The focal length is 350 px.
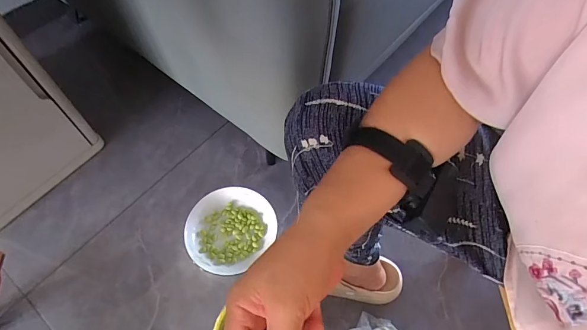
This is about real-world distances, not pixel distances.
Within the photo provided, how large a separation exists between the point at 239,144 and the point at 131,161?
0.262 metres

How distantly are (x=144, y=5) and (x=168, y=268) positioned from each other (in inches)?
19.44

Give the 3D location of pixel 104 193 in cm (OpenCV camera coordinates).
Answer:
(-43.2, 6.4, 79.9)

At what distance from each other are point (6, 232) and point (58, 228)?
0.105m

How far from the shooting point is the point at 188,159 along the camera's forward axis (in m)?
0.835

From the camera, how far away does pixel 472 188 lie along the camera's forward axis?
1.186 feet

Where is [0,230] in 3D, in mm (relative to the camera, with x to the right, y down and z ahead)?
(-622, 139, 742)

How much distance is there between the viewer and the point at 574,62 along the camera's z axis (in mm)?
210

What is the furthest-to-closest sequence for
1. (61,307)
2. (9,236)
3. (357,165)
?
(9,236) → (61,307) → (357,165)

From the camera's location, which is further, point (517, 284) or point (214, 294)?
point (214, 294)

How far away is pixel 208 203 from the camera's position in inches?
29.10

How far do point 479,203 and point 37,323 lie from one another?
76.5 centimetres

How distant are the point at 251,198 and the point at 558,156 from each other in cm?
58.5

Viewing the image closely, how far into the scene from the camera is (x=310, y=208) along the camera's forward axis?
0.259m

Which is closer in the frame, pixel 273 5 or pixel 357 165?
pixel 357 165

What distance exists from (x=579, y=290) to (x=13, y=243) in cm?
95.3

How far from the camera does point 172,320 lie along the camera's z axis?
65.0cm

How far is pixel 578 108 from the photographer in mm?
216

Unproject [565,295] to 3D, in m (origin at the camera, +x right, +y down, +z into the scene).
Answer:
(0.196, 0.094, 0.252)

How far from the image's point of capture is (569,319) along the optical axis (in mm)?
251

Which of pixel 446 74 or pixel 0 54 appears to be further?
pixel 0 54

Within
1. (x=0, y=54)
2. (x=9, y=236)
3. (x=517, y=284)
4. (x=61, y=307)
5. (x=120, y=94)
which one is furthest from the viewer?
(x=120, y=94)

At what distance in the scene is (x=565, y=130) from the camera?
0.230 metres
